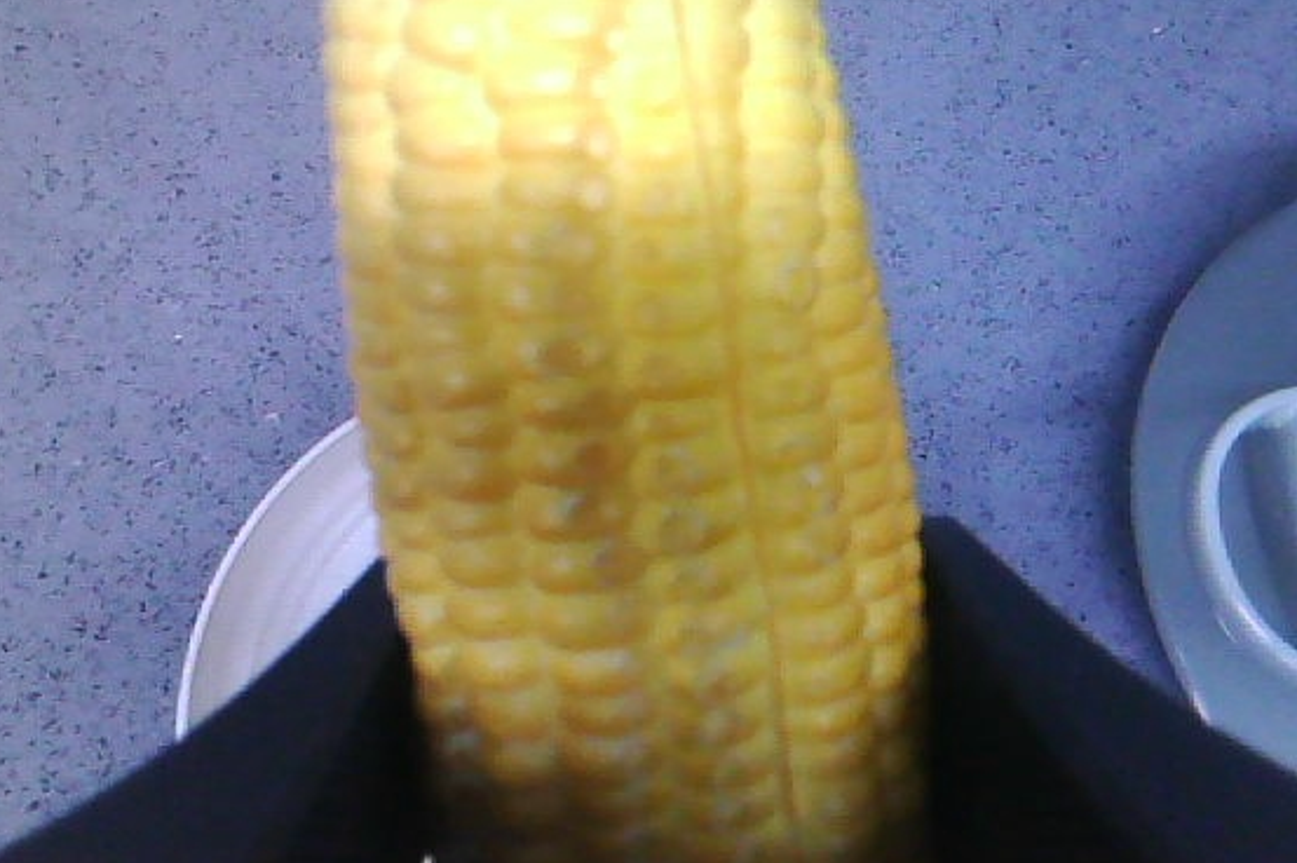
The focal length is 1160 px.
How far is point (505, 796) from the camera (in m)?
0.095
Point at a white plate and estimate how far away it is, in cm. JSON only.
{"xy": [306, 547], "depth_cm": 34.3}
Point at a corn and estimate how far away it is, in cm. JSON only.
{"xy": [622, 362], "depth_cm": 8.8}
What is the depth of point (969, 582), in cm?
10.1
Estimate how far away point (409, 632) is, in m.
0.097
